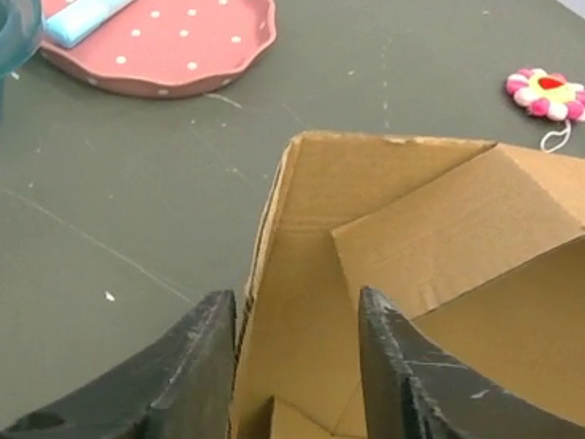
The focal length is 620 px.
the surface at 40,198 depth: 356 millimeters
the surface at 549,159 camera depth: 191 millimeters
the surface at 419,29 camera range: 569 millimeters
